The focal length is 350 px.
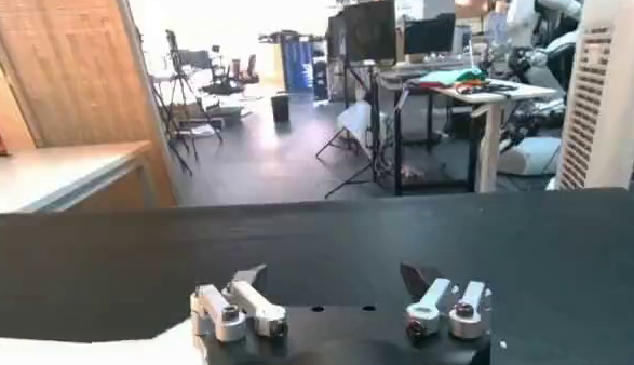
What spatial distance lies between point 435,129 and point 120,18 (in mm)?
3555

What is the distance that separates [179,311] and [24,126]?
1479 millimetres

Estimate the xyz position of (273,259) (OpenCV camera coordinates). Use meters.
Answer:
(-0.060, 0.107, 0.488)

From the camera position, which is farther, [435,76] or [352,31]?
[352,31]

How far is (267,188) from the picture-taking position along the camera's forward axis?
9.620 ft

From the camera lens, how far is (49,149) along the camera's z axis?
1.29 meters

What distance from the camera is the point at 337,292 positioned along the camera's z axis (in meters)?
0.41

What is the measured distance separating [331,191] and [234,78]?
4.42 metres

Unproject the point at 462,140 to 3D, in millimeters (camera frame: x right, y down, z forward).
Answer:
(1486, -423, 3573)

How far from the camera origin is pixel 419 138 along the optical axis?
12.050 ft

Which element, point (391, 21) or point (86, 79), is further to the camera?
point (391, 21)

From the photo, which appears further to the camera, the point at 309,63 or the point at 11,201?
the point at 309,63

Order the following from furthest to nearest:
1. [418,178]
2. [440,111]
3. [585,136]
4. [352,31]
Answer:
[440,111] > [418,178] > [352,31] > [585,136]

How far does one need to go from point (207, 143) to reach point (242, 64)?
236.4 cm

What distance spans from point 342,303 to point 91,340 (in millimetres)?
277

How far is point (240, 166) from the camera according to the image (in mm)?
3553

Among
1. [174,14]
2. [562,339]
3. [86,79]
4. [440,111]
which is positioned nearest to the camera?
[562,339]

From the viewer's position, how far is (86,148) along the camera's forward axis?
1.25m

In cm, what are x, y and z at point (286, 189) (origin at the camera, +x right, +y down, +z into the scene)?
(-24.7, 5.8, 288.7)

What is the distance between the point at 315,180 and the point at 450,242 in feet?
8.19

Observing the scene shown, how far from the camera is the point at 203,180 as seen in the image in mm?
3255

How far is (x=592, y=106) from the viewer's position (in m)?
1.10

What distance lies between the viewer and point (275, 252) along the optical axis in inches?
19.86
